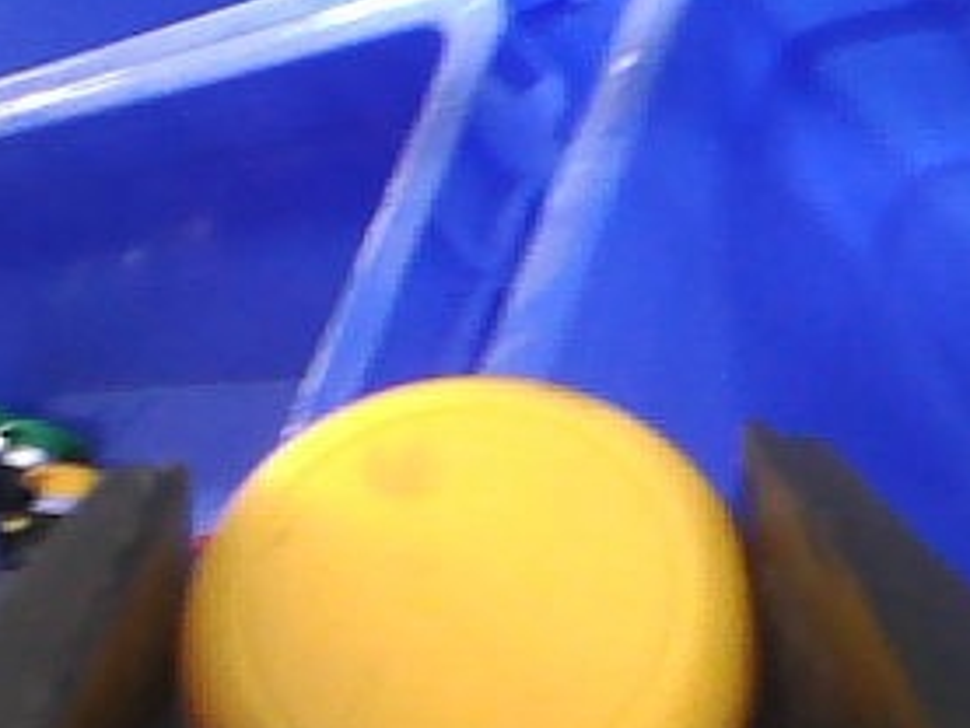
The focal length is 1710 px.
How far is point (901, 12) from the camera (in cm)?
33.7
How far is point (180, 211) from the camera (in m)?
0.54
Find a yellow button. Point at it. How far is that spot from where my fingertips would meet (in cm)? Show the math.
Where the fingertips would meet: pixel (464, 579), depth ≈ 11.7 cm
Yellow button: pixel (470, 638), depth ≈ 9.7 cm
Forward = object depth - fingertip depth = 9.7 - 11.7 = -2.0 cm
Right of the fingertips ≈ 0.0 cm
Down from the fingertips ≈ -0.2 cm
Straight-line distance = √(forward² + right² + down²) = √((-2.0)² + 0.0² + (-0.2)²) = 2.0 cm
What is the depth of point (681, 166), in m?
0.33
